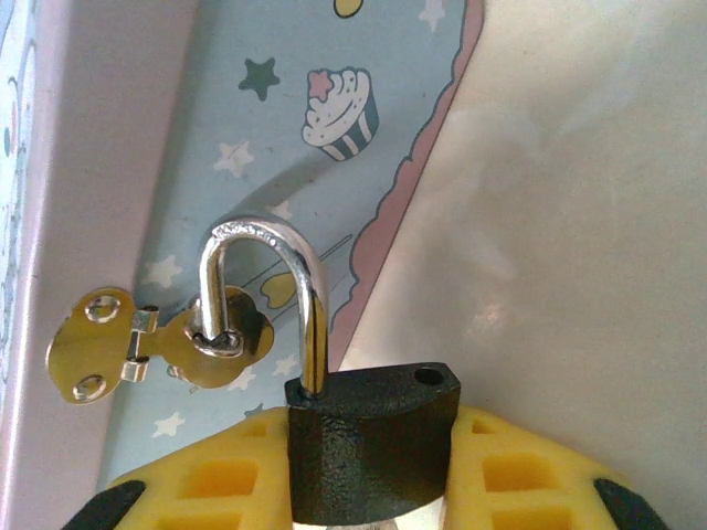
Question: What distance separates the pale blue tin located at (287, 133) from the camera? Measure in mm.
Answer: 78 mm

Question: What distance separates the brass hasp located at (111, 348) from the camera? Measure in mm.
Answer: 77 mm

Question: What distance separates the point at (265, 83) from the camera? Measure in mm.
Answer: 71 mm

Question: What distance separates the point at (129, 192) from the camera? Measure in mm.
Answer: 68 mm

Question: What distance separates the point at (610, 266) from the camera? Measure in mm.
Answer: 76 mm

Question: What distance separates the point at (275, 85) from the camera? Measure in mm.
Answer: 72 mm

